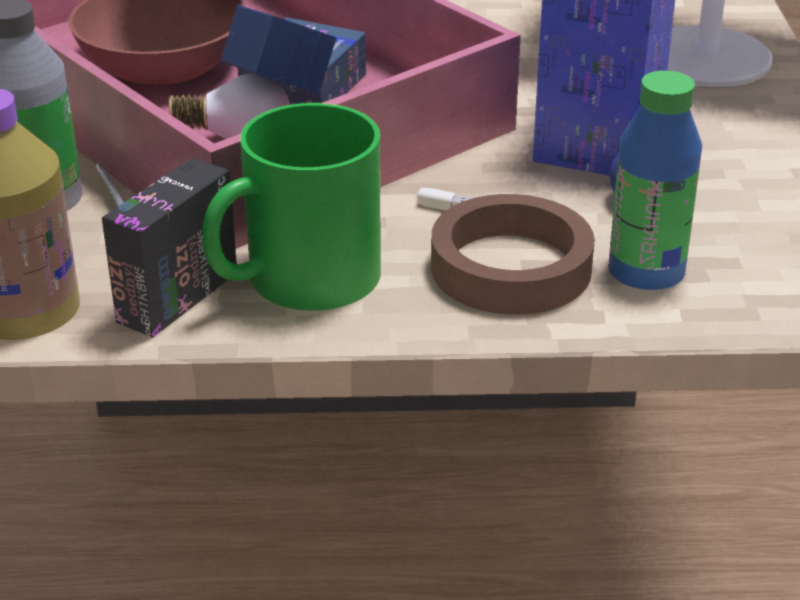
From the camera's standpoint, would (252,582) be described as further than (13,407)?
No

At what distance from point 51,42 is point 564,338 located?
42.3 centimetres

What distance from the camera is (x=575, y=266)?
873mm

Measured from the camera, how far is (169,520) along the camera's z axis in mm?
1821

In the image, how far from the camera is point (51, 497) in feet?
6.089

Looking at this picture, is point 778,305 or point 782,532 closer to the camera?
point 778,305

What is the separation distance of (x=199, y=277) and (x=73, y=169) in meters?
0.150

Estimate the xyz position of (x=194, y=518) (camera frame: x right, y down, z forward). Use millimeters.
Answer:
(-257, 273, 1824)

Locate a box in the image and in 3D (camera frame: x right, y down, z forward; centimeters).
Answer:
(165, 247), at (-13.4, -3.0, 83.6)

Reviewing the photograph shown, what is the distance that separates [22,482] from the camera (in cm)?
187.9

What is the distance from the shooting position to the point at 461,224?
0.923m

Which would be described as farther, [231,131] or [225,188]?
[231,131]

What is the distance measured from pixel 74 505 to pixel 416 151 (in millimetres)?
1007

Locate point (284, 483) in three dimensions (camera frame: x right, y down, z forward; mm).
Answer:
(-149, 236, 1877)

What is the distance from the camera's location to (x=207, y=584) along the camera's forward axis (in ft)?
5.683

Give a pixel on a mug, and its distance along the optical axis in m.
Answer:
[305,208], 0.836 m

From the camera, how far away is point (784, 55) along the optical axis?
1.165 meters

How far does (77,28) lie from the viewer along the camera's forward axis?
3.660ft

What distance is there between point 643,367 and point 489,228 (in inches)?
5.94
